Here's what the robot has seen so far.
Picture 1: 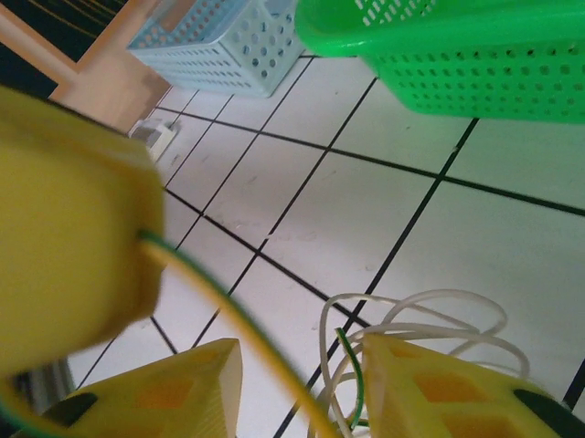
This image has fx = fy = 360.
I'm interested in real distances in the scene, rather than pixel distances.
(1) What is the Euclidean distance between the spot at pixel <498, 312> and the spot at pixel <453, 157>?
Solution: 99 millimetres
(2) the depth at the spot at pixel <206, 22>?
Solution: 577 millimetres
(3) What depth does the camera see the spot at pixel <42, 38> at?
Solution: 530 millimetres
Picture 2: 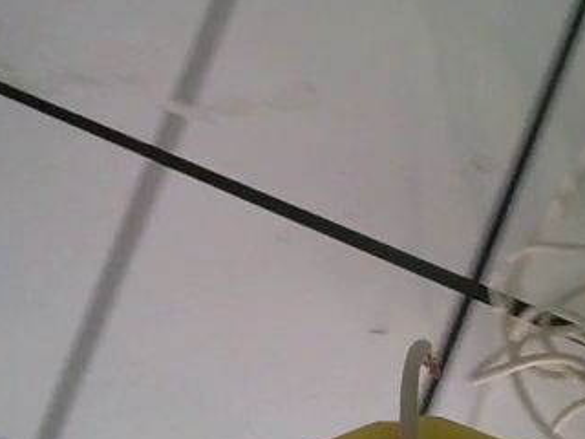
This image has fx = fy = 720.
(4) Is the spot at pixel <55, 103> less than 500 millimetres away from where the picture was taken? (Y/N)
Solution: Y
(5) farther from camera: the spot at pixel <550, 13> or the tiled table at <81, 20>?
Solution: the tiled table at <81, 20>
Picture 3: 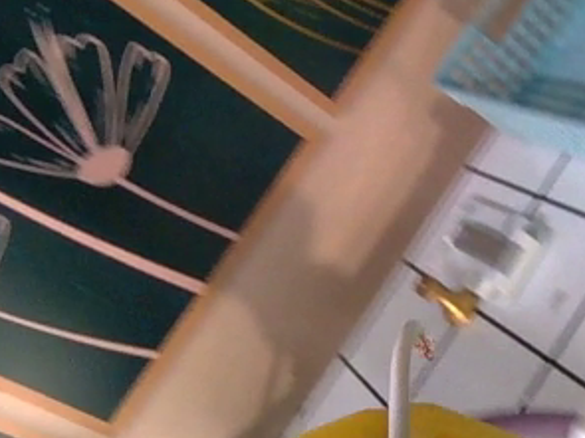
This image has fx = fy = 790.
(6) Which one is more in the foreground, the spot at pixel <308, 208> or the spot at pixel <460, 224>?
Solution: the spot at pixel <460, 224>
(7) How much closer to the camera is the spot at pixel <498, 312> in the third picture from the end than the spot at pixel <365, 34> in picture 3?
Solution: 538 millimetres
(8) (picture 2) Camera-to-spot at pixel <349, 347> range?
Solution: 185 millimetres
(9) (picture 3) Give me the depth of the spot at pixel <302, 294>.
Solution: 755 millimetres
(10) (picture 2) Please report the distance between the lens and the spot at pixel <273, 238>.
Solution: 198 millimetres
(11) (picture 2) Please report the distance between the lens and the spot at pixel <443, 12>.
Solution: 184 millimetres
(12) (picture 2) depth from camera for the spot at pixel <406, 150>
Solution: 184 millimetres
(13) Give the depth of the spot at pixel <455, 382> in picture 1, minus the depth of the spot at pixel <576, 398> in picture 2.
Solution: -90 millimetres
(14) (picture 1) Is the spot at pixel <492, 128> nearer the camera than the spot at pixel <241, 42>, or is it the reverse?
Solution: the spot at pixel <492, 128>
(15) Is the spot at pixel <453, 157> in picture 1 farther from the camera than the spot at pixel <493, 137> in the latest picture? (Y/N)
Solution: N
